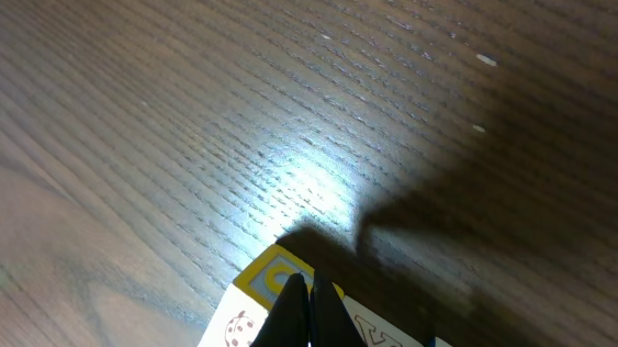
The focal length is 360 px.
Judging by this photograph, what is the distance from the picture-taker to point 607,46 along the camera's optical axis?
8.4 centimetres

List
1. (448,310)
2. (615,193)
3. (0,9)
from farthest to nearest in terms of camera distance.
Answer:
(0,9)
(448,310)
(615,193)

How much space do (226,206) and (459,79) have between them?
87 millimetres

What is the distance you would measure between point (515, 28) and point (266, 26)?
6.9cm

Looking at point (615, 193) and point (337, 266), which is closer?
point (615, 193)

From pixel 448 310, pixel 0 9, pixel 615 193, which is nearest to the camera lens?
pixel 615 193

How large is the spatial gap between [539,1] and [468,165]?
43 millimetres

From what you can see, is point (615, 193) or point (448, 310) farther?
point (448, 310)

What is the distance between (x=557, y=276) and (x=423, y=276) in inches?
1.39

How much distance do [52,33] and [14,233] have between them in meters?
0.107

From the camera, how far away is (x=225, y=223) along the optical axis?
0.132 metres

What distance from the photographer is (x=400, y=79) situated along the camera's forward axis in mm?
101

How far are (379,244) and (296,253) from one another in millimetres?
29

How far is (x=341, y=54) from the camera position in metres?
0.105

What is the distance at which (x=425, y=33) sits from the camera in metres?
0.096

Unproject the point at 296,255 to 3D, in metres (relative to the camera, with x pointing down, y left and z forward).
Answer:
(0.028, 0.004, 0.124)

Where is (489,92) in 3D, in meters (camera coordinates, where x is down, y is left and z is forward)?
(-0.021, -0.047, 0.094)

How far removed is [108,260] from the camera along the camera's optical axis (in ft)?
0.521

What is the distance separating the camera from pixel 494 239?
101 mm

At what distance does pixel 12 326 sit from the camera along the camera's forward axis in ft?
0.654

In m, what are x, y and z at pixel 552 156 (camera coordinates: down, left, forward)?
(-0.004, -0.063, 0.092)

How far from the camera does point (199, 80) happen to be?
0.123 meters
